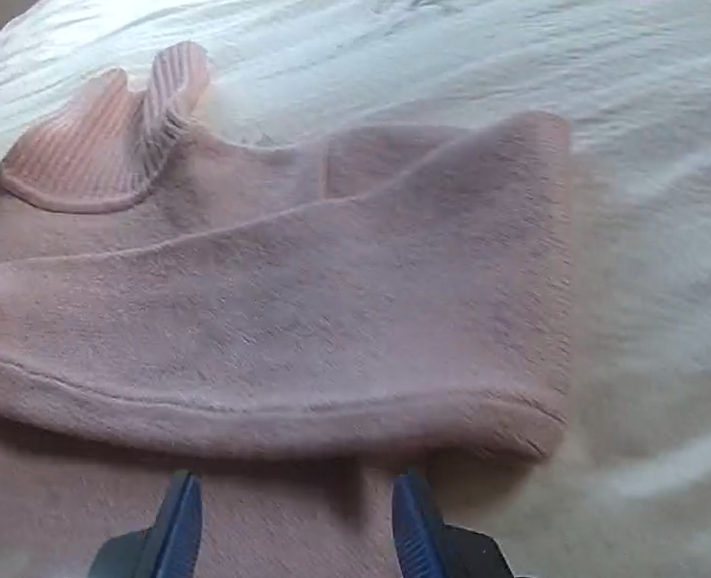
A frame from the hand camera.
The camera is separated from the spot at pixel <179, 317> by 266mm.
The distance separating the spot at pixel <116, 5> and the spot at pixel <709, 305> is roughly 855mm.
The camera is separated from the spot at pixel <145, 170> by 350mm.
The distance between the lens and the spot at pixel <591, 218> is 218mm.
